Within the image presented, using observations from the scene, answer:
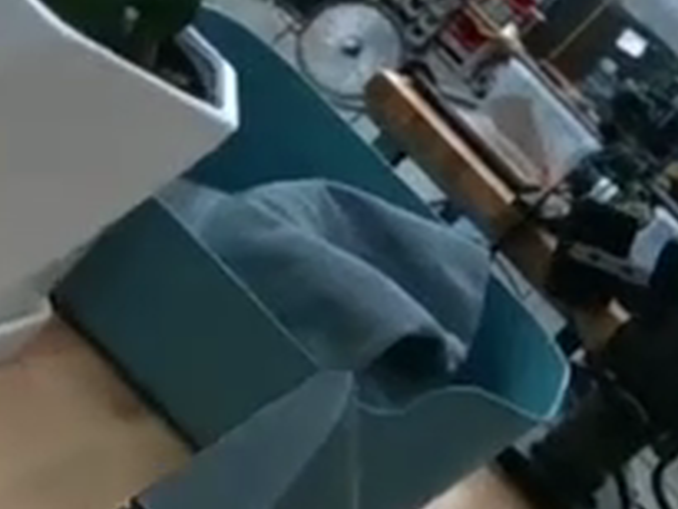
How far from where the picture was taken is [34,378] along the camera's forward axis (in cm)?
45.7

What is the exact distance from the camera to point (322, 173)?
0.63 m

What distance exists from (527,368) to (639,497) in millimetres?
289

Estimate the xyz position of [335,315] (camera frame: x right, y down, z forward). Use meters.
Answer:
(0.001, 0.027, 0.476)

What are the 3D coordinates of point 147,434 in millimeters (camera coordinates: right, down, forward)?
(-79, 77, 481)

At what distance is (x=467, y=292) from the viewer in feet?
1.85

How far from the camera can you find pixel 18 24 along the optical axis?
0.33m

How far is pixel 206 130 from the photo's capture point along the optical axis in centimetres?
37.6

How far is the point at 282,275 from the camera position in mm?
486

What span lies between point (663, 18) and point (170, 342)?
4770mm

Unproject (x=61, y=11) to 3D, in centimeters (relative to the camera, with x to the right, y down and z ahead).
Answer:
(-8.7, -7.9, 36.9)

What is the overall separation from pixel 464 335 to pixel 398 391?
0.09 m

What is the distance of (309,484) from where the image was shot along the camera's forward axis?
8.3 centimetres

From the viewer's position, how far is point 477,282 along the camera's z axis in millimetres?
570

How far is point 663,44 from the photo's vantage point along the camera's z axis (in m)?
4.79

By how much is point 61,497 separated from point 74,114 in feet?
0.47
